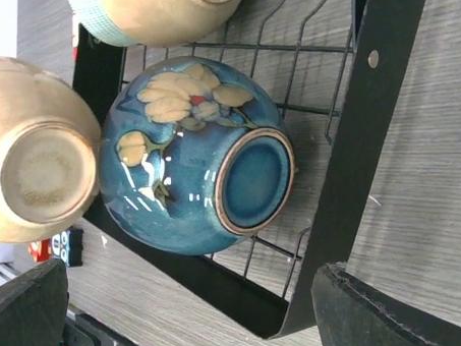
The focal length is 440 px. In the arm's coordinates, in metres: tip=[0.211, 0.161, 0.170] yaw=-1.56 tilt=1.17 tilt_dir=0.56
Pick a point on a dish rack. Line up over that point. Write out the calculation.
Dish rack: at (255, 284)
Spot straight below the gripper: (404, 253)
Offset right in the picture ≈ -0.093 m
Offset up in the picture ≈ -0.024 m
Picture right, in the arm's axes = (cos(yaw), sin(yaw)) = (cos(-1.56), sin(-1.56)) = (0.011, -1.000)
Picture up, in the arm's axes = (-sin(yaw), cos(yaw)) = (1.000, 0.011)
Move = offset right × picture right + offset up × picture up = -0.093 × (0.011, -1.000) + (-0.024) × (1.000, 0.011) = (-0.025, 0.093) m
Goal = tip + move = (0.211, 0.161) + (-0.025, 0.093) = (0.186, 0.254) m
Length of the move = √((-0.025)² + 0.093²) = 0.096 m
Lined up already (within 0.02 m)? 0.096 ≥ 0.02, so no
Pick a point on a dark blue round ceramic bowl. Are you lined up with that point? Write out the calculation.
Dark blue round ceramic bowl: at (195, 154)
Spot straight below the gripper: (404, 253)
Offset right in the picture ≈ -0.051 m
Offset up in the picture ≈ 0.052 m
Picture right, in the arm's axes = (cos(yaw), sin(yaw)) = (cos(-1.56), sin(-1.56)) = (0.011, -1.000)
Picture up, in the arm's axes = (-sin(yaw), cos(yaw)) = (1.000, 0.011)
Move = offset right × picture right + offset up × picture up = -0.051 × (0.011, -1.000) + 0.052 × (1.000, 0.011) = (0.051, 0.052) m
Goal = tip + move = (0.211, 0.161) + (0.051, 0.052) = (0.262, 0.213) m
Length of the move = √(0.051² + 0.052²) = 0.073 m
Lined up (within 0.02 m)? 0.073 ≥ 0.02, so no
